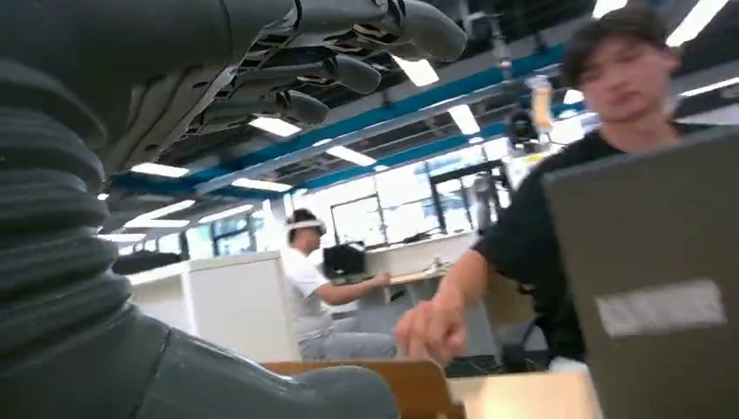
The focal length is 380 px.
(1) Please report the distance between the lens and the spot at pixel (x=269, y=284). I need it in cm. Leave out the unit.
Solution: 60.4
